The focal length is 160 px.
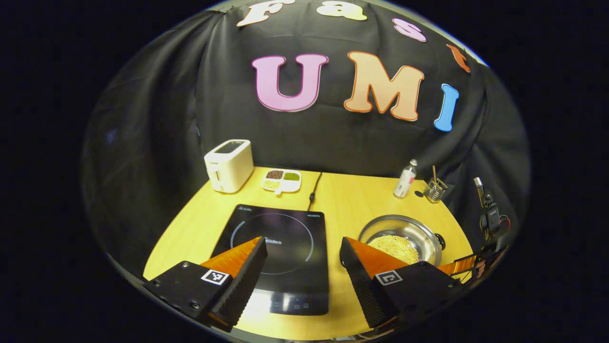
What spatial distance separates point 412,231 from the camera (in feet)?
1.112

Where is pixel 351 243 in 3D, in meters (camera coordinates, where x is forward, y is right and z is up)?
(0.128, 0.045, -0.075)

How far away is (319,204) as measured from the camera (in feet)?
1.709

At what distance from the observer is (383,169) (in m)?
0.655

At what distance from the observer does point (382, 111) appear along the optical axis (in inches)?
19.13

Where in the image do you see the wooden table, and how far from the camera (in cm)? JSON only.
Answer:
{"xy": [352, 200], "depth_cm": 54.1}

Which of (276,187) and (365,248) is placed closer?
(365,248)

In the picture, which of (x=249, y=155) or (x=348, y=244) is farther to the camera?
(x=249, y=155)

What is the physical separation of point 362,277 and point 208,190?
63.1 centimetres

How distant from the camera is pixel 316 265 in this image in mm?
272

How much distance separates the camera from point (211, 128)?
621 millimetres

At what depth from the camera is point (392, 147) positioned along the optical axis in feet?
1.905

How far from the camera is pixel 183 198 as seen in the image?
0.608 meters

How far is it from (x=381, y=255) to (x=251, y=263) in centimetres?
10.6

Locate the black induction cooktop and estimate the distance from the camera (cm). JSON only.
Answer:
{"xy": [281, 248], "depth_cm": 30.6}

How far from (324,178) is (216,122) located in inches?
23.66

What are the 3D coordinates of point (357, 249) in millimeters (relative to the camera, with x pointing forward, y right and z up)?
(116, 47, -76)

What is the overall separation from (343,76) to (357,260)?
0.602m

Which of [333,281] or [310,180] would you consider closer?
[333,281]
